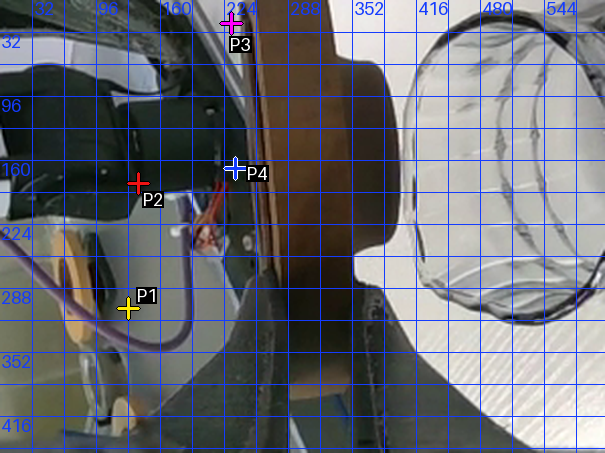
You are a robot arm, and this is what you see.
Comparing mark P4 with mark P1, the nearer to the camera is mark P4.
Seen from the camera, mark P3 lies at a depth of 51.8 cm.
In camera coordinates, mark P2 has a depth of 50.4 cm.
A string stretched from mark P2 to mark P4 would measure 6.5 cm.
